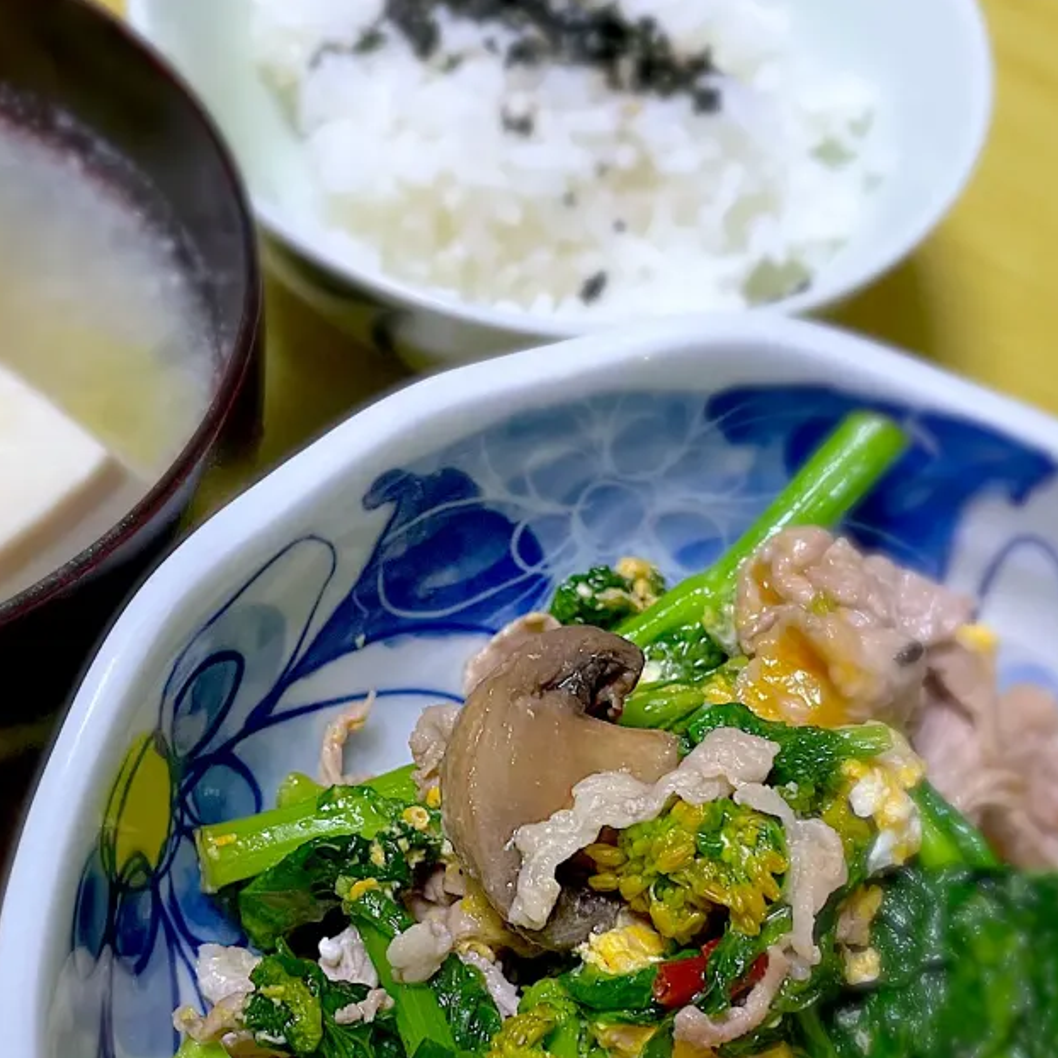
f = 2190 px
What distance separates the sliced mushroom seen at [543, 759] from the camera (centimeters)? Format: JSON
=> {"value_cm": 24.4}
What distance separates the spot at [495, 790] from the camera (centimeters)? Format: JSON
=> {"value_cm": 24.0}
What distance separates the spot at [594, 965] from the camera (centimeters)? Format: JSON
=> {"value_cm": 23.9}
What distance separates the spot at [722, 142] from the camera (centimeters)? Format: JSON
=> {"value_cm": 36.2}
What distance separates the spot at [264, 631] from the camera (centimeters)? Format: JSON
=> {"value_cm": 25.9}
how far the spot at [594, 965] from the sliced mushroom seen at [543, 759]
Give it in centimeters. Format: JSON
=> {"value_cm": 2.4}
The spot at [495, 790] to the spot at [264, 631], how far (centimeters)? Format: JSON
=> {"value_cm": 3.8}
